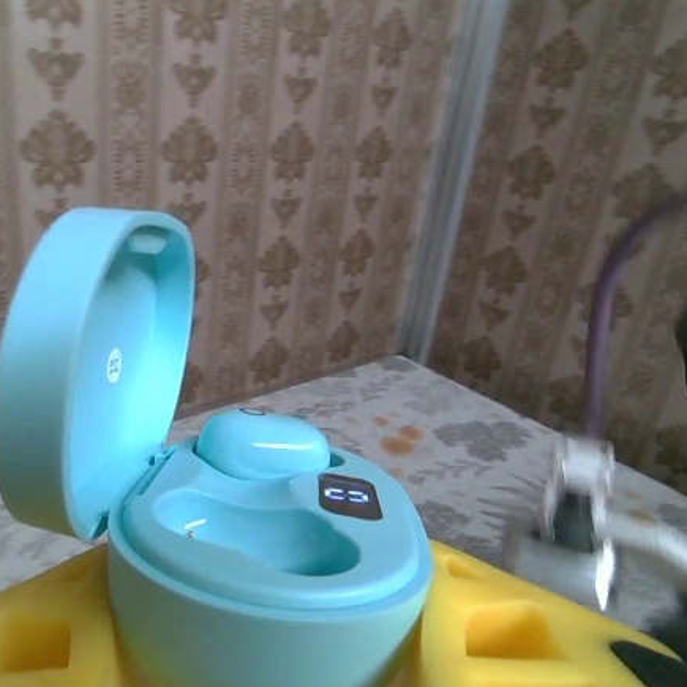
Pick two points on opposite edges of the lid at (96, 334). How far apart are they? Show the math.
Physical size ≈ 3.6 cm
Endpoints: (57, 531), (121, 211)
Size in the image = √((121 - 57)² + (531 - 211)²) = 326 px
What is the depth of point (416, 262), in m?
0.950
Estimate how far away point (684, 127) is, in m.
0.665
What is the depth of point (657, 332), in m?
0.722
